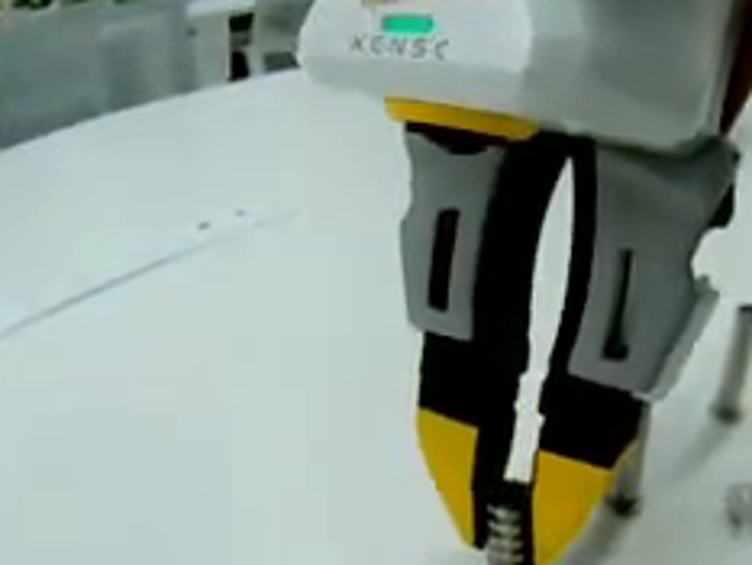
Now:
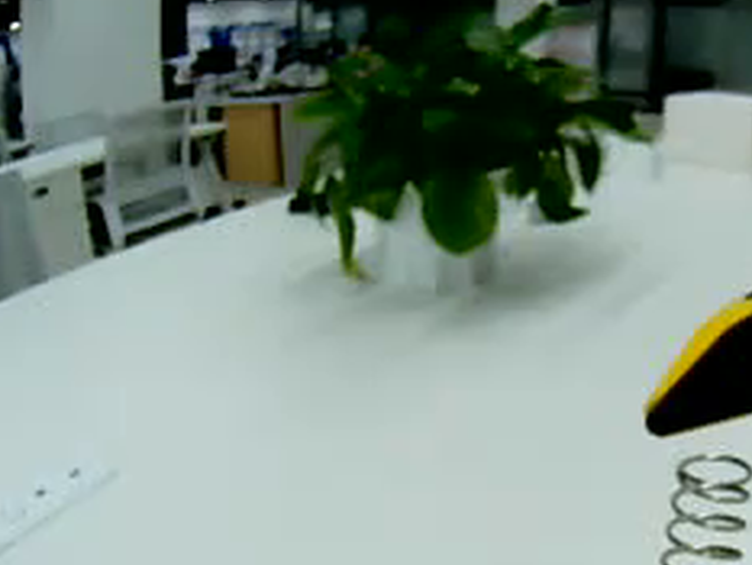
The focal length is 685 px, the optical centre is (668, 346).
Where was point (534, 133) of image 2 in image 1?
out of view
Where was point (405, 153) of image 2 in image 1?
out of view
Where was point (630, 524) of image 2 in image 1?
out of view
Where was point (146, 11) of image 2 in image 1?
out of view
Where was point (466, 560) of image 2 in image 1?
hidden
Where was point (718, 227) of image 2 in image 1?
out of view
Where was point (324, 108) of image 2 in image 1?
out of view
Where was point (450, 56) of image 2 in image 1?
out of view
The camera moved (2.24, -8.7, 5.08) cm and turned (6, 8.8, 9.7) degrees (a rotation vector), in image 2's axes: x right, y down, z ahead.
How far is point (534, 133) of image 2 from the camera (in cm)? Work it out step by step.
Match in image 1: out of view, so can't triangulate
Estimated depth ≈ 63.2 cm
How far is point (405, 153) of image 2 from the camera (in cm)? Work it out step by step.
Match in image 1: out of view, so can't triangulate
Estimated depth ≈ 60.4 cm
